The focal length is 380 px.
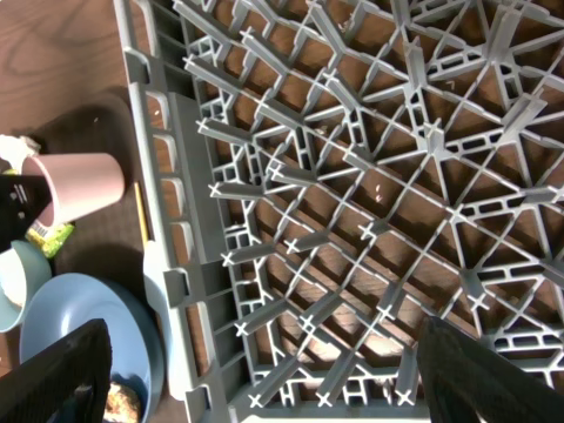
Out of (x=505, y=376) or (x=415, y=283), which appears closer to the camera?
(x=505, y=376)

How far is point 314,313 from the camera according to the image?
11.58 inches

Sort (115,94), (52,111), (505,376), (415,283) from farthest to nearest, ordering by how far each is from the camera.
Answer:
1. (52,111)
2. (115,94)
3. (415,283)
4. (505,376)

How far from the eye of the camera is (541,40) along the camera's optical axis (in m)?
0.273

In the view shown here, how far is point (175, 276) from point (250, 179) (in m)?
0.121

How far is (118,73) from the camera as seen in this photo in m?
0.447

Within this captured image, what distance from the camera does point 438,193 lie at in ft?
1.010

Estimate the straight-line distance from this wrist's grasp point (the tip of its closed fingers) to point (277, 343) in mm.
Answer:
283

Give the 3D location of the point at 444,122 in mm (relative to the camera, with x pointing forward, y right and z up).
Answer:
(305, 128, 70)

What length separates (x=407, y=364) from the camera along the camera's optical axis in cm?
29.6

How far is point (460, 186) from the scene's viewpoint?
30.1 cm

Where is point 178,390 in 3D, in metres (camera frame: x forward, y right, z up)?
(0.409, -0.113, -0.195)

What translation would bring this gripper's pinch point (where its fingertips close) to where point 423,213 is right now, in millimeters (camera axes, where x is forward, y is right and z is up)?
(219, 119, 33)

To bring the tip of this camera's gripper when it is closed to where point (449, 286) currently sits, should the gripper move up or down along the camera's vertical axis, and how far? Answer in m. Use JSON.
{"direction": "down", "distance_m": 0.025}

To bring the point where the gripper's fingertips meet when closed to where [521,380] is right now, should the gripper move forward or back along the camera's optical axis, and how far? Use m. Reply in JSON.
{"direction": "back", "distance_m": 0.027}

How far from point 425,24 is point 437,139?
9.6 centimetres

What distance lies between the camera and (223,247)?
1.212ft

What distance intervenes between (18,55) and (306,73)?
0.439m

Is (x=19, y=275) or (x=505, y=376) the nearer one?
(x=505, y=376)

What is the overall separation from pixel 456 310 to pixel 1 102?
0.636 metres

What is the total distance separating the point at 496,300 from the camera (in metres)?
0.290

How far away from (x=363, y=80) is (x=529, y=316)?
0.730ft

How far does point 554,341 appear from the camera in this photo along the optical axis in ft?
0.907

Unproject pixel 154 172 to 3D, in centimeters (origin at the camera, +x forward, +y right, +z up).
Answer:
(30.8, -10.5, 3.2)

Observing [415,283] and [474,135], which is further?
[415,283]

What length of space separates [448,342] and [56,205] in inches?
15.05

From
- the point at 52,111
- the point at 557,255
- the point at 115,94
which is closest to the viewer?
the point at 557,255
